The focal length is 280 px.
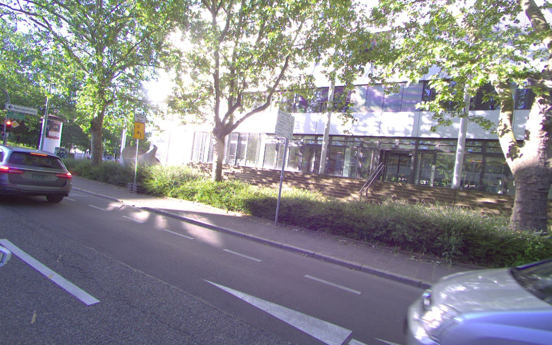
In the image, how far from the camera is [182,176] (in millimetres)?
12869

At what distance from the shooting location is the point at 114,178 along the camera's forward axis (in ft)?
47.7

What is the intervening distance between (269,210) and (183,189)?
4316 mm

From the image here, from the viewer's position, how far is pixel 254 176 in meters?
19.3

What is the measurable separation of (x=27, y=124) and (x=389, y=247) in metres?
59.9

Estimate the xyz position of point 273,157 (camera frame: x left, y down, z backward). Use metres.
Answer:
(0.35, -2.06, -26.77)

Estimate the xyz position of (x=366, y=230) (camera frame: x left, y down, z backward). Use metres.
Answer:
(-2.54, 1.36, -8.02)

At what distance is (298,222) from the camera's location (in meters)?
9.12

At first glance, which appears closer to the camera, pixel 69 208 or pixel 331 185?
pixel 69 208

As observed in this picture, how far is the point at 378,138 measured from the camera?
20.7 metres

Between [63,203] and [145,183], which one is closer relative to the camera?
[63,203]

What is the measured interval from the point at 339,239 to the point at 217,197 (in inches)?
198

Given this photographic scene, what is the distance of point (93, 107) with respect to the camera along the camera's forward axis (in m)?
17.2

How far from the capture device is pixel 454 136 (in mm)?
18001

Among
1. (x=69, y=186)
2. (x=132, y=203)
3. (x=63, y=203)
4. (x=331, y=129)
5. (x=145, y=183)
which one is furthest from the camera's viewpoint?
(x=331, y=129)

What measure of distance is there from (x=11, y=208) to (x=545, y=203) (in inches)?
502

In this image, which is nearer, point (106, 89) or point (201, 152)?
point (106, 89)

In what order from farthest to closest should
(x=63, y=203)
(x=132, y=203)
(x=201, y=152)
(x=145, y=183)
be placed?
(x=201, y=152) > (x=145, y=183) > (x=132, y=203) > (x=63, y=203)

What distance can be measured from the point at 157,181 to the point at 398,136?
15767 mm

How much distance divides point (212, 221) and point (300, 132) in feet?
52.8

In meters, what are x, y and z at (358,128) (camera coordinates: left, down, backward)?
(-6.10, -3.73, -21.20)

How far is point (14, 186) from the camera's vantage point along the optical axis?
7.00m

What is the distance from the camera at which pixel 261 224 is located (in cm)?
916
